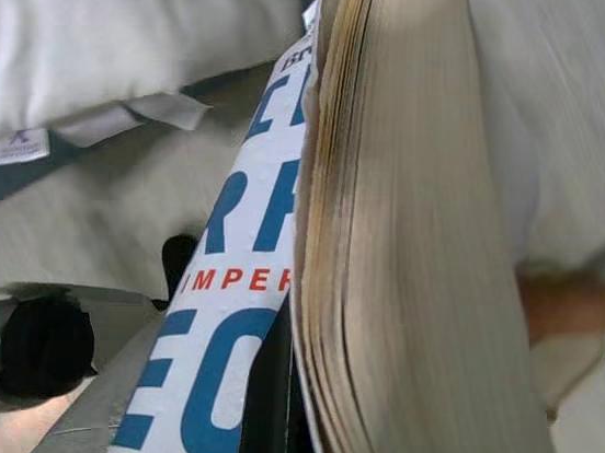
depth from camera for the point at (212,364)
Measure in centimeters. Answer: 10.4 cm.
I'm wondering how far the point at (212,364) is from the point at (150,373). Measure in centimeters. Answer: 1.8 cm.
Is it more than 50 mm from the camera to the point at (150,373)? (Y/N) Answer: Y.
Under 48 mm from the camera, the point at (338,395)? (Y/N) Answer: N.
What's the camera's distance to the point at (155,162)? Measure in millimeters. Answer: 678 mm.
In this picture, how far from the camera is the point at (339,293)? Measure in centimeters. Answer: 7.4 cm.
